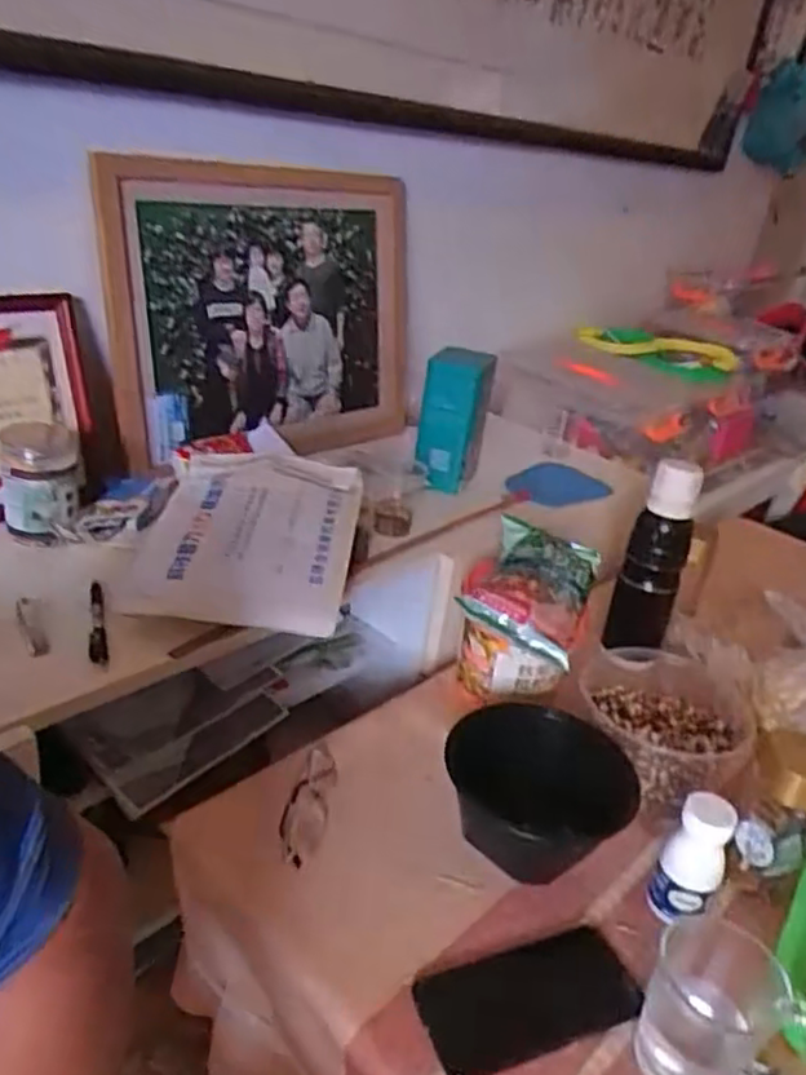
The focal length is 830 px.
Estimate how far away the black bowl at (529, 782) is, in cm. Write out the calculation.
Opposite edges: (449, 780), (639, 781)
Physical span ≈ 16.7 cm
Span in the image = √((639 - 449)² + (781 - 780)²) = 190 px
Distance from the camera = focal length × physical span / span in the image = 830 × 16.7 / 190 = 73.0 cm
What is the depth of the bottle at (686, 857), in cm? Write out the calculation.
Opposite edges: (722, 797), (665, 923)
Physical span ≈ 11.1 cm
Span in the image = √((722 - 665)² + (923 - 797)²) = 138 px
Distance from the camera = focal length × physical span / span in the image = 830 × 11.1 / 138 = 66.8 cm
